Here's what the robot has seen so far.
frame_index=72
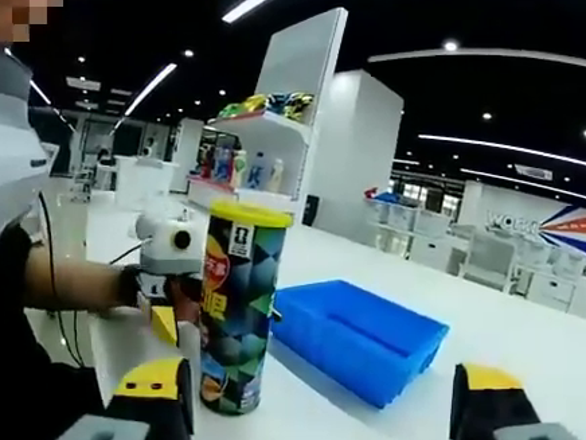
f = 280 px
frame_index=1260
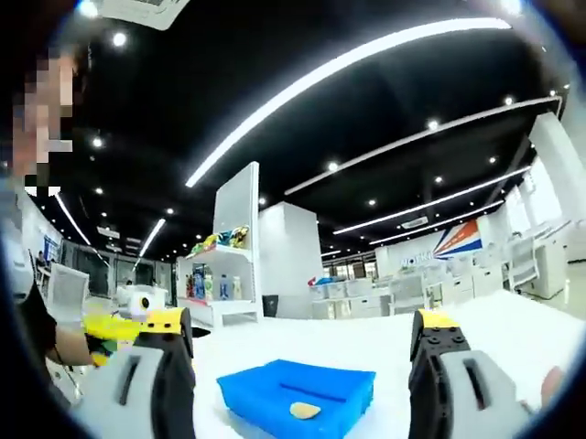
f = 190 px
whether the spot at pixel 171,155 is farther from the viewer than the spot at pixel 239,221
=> yes
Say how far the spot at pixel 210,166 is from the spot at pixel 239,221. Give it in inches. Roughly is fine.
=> 50
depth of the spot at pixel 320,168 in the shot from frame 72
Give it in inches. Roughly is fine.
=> 129
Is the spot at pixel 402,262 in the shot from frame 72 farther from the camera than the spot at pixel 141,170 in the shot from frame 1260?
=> no
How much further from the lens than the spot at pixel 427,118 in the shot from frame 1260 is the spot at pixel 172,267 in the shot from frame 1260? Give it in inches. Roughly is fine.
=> 150
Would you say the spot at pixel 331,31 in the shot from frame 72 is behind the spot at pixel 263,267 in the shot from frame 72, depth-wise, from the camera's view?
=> yes
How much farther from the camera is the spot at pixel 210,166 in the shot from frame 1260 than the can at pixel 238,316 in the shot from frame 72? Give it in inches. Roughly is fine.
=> 84
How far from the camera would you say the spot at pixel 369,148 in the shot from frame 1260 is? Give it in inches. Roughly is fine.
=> 109
